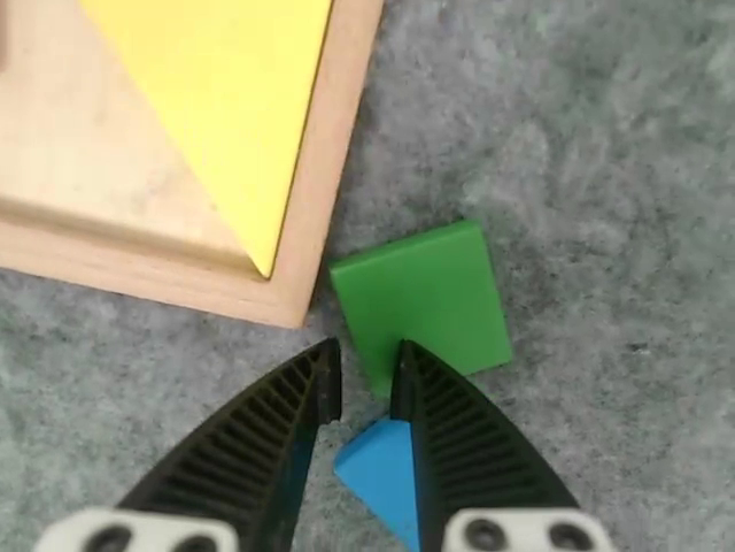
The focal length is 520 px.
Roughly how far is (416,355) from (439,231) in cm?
2.9

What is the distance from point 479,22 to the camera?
117mm

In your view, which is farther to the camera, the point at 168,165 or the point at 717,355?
the point at 717,355

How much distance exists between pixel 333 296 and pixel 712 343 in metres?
0.099

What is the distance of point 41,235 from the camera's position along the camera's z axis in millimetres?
112

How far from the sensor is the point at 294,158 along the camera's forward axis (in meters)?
0.112

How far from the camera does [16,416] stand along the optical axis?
0.130 meters

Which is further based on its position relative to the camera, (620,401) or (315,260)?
(620,401)

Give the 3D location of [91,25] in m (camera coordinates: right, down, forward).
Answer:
(-0.060, -0.053, 0.109)

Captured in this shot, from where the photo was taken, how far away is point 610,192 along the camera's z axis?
4.95 inches

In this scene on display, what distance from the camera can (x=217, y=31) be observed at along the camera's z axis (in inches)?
4.13

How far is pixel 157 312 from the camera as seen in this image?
126 millimetres

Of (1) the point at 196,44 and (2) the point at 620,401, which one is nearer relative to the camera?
(1) the point at 196,44

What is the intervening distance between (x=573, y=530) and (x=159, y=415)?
0.102 meters

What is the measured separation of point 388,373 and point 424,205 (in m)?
0.041

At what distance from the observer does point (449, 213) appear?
0.410ft

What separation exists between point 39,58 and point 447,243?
3.80 inches

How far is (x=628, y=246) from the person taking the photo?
0.129 meters

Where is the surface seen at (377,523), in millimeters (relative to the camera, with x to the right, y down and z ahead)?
(0, 67, 141)

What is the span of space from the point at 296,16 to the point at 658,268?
10.4cm

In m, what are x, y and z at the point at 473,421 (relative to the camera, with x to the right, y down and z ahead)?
(0.018, 0.027, 0.098)
